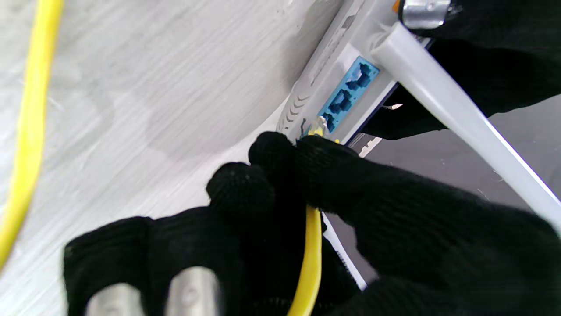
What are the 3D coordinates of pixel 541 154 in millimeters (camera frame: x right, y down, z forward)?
(542, -10, 480)

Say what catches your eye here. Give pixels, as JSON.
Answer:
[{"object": "cable", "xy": [310, 263]}]

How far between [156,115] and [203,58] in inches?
1.59

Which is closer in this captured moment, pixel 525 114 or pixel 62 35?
pixel 62 35

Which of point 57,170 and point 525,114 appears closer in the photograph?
point 57,170

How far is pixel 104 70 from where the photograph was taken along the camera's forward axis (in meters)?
0.096

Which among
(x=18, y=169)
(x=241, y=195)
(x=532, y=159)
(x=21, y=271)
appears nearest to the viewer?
(x=241, y=195)

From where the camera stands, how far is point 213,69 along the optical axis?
0.461 ft

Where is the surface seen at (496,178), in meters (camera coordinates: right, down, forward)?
(0.440, 0.039, 0.473)

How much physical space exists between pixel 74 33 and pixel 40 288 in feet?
0.535

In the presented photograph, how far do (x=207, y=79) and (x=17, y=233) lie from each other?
4.74 inches

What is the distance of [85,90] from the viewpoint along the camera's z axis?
0.312 feet

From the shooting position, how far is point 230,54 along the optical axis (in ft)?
0.469

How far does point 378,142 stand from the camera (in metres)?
0.529

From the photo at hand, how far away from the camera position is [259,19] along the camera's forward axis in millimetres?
143

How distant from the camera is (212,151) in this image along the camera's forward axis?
20.0 cm

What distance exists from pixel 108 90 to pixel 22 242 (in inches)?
3.58

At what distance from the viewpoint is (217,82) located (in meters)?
0.150
